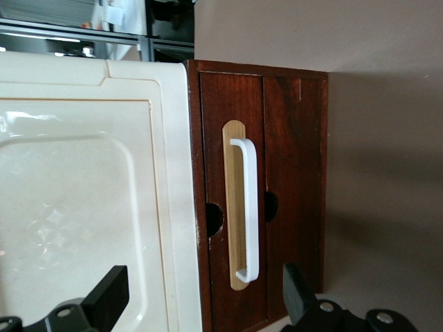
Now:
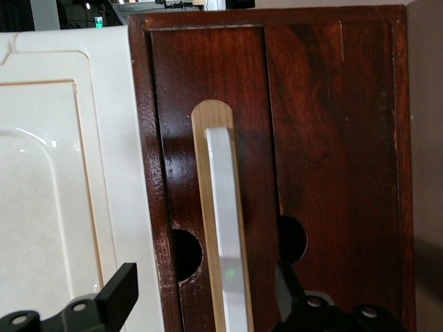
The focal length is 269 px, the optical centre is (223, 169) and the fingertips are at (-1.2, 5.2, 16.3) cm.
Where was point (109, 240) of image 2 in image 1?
[167, 213]
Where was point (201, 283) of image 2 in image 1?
[222, 237]
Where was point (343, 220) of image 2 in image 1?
[296, 193]
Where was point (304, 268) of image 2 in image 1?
[276, 222]
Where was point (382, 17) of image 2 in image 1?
[318, 78]
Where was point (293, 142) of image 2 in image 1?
[274, 148]
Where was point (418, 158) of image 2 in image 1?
[330, 158]
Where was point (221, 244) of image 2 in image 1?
[248, 211]
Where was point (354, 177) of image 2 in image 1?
[302, 168]
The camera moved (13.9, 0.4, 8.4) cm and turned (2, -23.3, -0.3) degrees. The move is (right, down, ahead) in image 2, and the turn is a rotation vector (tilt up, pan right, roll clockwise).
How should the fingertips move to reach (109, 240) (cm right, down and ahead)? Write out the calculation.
Same point in image 1: (167, 213)
Lens distortion: small
Corrected for the turn = (167, 213) rotated by (-2, 23.3, 0.3) degrees = (278, 223)
Parallax in x = 278 - 109 = 169 px
Pixels from centre = 278 - 223 = 55 px
Depth = (focal length * move right - pixels from centre * move ahead) / parallax = (269 * 13.9 - 55 * 8.4) / 169 = (3739.1 - 462) / 169 = 3277.1 / 169 = 19.4 cm
Right of the camera = (x - centre x) * depth / focal length = (109 - 223) * 19.4 / 269 = -8.2 cm
Down from the camera = (y - centre y) * depth / focal length = (240 - 169) * 19.4 / 269 = 5.1 cm
From the fingertips = (right, down, depth) - fingertips = (-8.2, 5.1, 19.4) - (-1.2, 5.2, 16.3) = (-7.0, -0.1, 3.1) cm
Between the fingers? no
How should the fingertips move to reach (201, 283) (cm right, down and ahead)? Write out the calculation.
Same point in image 1: (222, 237)
Lens distortion: small
Corrected for the turn = (222, 237) rotated by (-2, 23.3, 0.3) degrees = (338, 254)
Parallax in x = 338 - 201 = 137 px
Pixels from centre = 338 - 223 = 115 px
Depth = (focal length * move right - pixels from centre * move ahead) / parallax = (269 * 13.9 - 115 * 8.4) / 137 = (3739.1 - 966) / 137 = 2773.1 / 137 = 20.2 cm
Right of the camera = (x - centre x) * depth / focal length = (201 - 223) * 20.2 / 269 = -1.7 cm
Down from the camera = (y - centre y) * depth / focal length = (283 - 169) * 20.2 / 269 = 8.6 cm
From the fingertips = (right, down, depth) - fingertips = (-1.7, 8.6, 20.2) - (-1.2, 5.2, 16.3) = (-0.5, 3.4, 3.9) cm
Between the fingers? no
